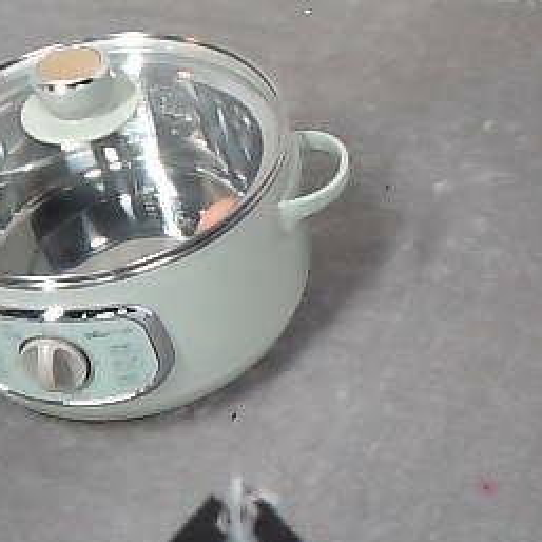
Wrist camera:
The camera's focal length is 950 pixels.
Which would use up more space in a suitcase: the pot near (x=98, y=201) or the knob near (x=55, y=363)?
The pot.

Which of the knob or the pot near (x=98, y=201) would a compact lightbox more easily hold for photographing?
The knob.

